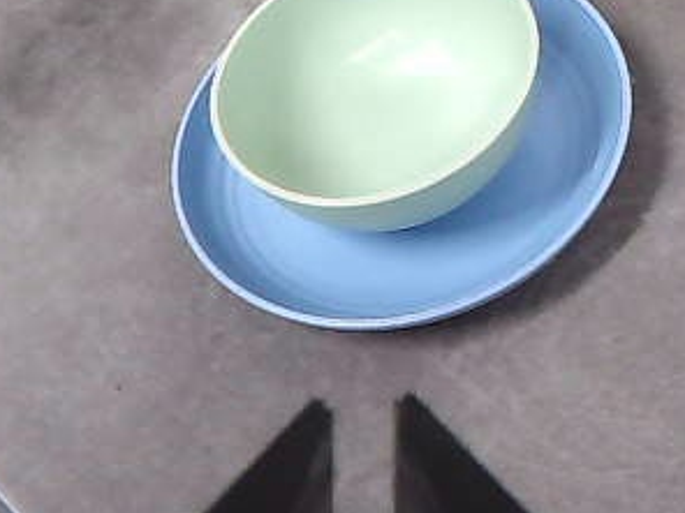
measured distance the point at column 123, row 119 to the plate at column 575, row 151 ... 230 mm
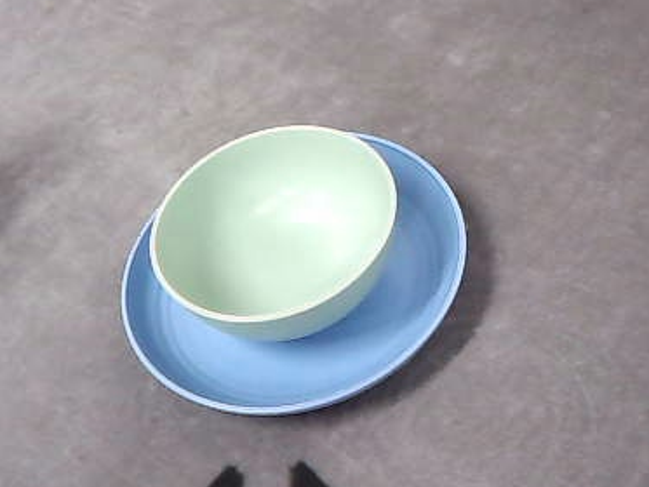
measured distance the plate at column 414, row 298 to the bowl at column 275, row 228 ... 99 mm
